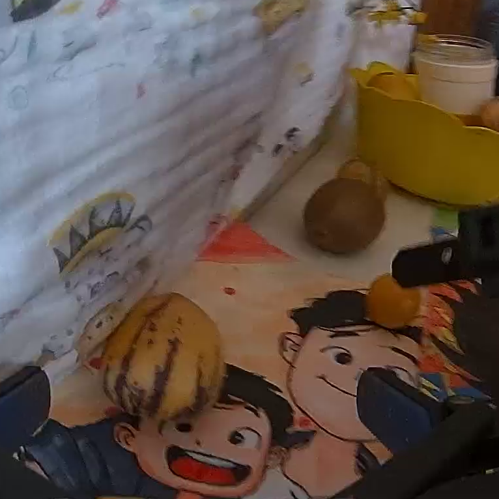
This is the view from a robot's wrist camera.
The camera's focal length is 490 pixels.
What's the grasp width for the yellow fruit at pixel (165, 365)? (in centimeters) Maybe 4.5 cm.
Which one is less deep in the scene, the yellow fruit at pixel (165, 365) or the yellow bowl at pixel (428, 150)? Looks like the yellow fruit.
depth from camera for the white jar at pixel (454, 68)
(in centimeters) I'd say 36.5 cm.
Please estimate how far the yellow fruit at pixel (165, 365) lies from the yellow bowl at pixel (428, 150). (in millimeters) approx 329 mm
